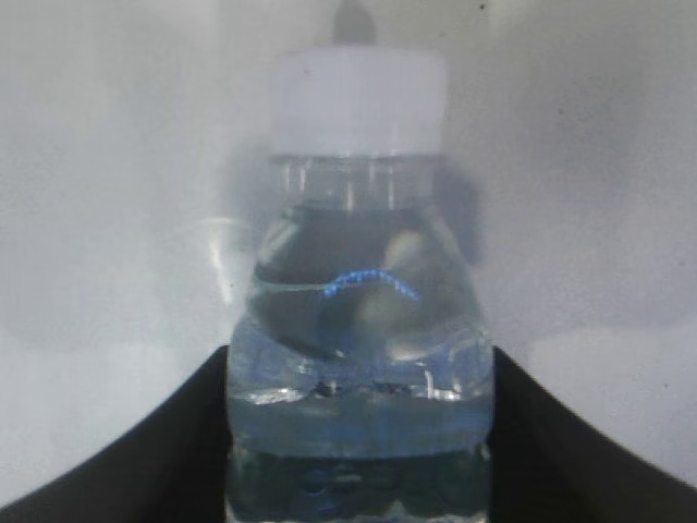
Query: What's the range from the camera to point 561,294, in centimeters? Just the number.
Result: 13.3
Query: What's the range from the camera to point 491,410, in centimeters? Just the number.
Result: 9.8
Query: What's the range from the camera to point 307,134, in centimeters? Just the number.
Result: 12.3
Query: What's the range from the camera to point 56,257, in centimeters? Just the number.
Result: 13.1
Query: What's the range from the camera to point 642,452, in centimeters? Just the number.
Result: 14.4
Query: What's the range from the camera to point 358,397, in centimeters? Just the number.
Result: 8.8
